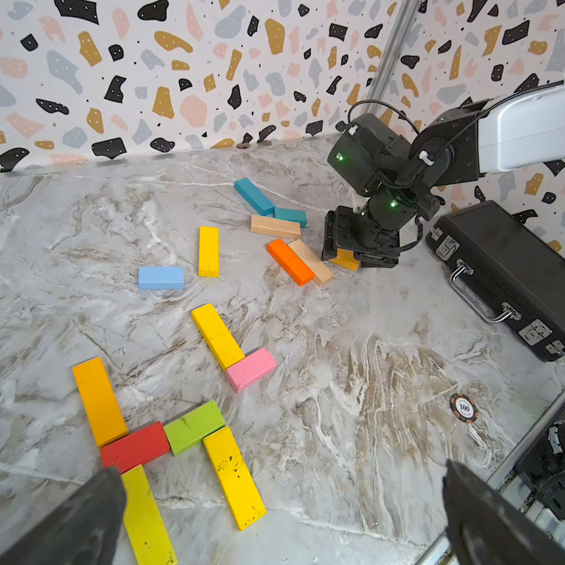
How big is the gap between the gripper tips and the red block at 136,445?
28.4 centimeters
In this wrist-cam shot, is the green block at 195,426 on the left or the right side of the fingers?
left
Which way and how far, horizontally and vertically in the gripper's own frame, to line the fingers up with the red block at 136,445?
14.6 centimeters to the left, 18.1 centimeters down
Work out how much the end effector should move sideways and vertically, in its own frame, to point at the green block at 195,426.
9.2 centimeters to the left, 18.3 centimeters down
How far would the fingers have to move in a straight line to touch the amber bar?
31.5 centimeters
